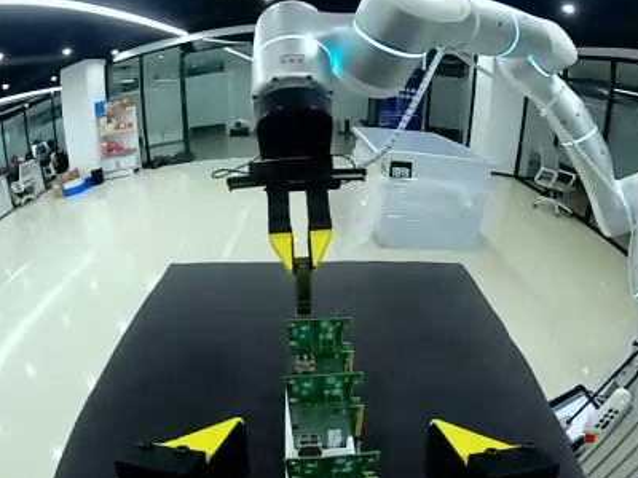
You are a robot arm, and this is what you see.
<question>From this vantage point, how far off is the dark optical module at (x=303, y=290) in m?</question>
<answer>About 0.31 m from the camera.</answer>
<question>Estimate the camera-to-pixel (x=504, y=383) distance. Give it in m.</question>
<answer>Looks like 0.41 m.</answer>
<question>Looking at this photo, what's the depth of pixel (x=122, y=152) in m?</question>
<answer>Depth: 5.02 m.</answer>
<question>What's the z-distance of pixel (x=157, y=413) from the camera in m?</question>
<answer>About 0.37 m from the camera.</answer>
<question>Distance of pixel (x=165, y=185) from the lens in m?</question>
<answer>The depth is 4.45 m.</answer>
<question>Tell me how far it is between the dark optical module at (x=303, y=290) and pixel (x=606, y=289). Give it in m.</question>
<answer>roughly 3.27 m</answer>
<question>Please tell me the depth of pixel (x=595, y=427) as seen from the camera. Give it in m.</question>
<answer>About 0.44 m from the camera.</answer>
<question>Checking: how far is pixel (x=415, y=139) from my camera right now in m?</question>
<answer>I'd say 3.01 m.</answer>
